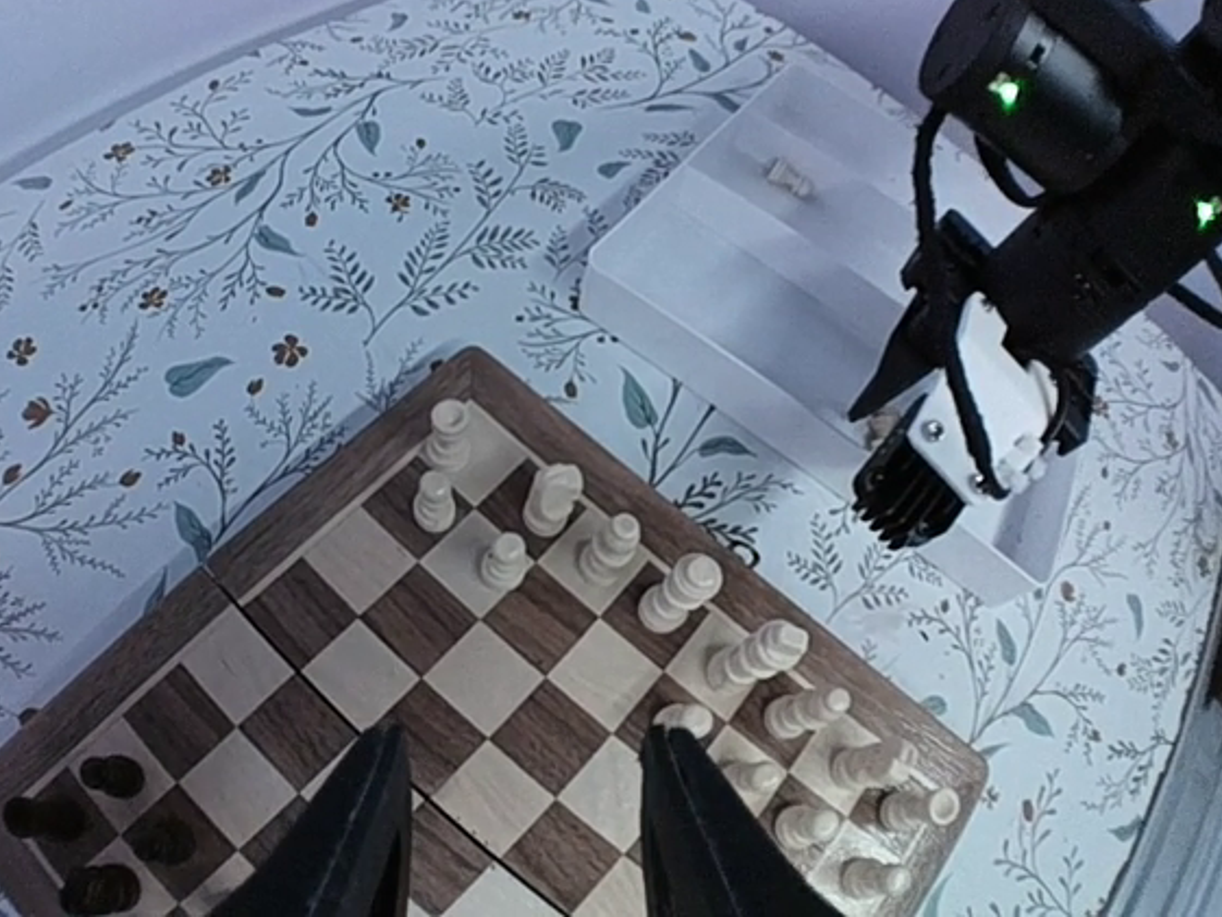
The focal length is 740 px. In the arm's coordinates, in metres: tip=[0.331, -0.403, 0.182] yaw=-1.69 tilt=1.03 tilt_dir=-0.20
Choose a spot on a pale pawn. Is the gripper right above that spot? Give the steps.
Pale pawn: pixel (693, 580)
Spot straight below the gripper: (468, 791)
Gap right in the image ≈ 0.065 m
Gap up in the image ≈ 0.061 m
Image right, in the arm's axes = (cos(yaw), sin(yaw)) = (cos(-1.69), sin(-1.69)) = (-0.119, -0.993)
Image up, in the arm's axes = (-sin(yaw), cos(yaw)) = (0.993, -0.119)
Move = gap right × image right + gap up × image up = 0.065 × (-0.119, -0.993) + 0.061 × (0.993, -0.119) = (0.053, -0.072) m
New position = tip + move = (0.331, -0.403) + (0.053, -0.072) = (0.384, -0.475) m
Distance to move = √(0.053² + (-0.072)²) = 0.089 m
Lined up (within 0.02 m)? 0.089 ≥ 0.02, so no
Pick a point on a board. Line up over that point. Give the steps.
Board: pixel (340, 621)
Spot straight below the gripper: (468, 791)
Gap right in the image ≈ -0.046 m
Gap up in the image ≈ 0.056 m
Image right, in the arm's axes = (cos(yaw), sin(yaw)) = (cos(-1.69), sin(-1.69)) = (-0.119, -0.993)
Image up, in the arm's axes = (-sin(yaw), cos(yaw)) = (0.993, -0.119)
Move = gap right × image right + gap up × image up = -0.046 × (-0.119, -0.993) + 0.056 × (0.993, -0.119) = (0.061, 0.039) m
New position = tip + move = (0.331, -0.403) + (0.061, 0.039) = (0.392, -0.364) m
Distance to move = √(0.061² + 0.039²) = 0.072 m
Lined up before the move (within 0.02 m)? 0.072 ≥ 0.02, so no
